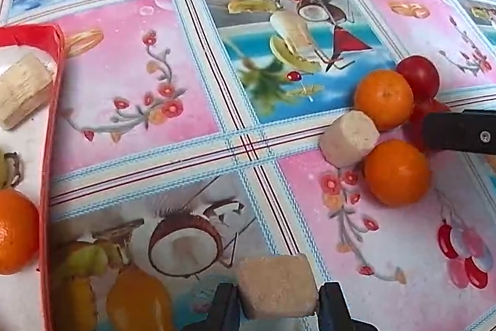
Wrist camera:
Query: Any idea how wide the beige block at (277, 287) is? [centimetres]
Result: 2.5 centimetres or so.
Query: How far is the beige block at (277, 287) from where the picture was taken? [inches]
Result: Approximately 4.3 inches.
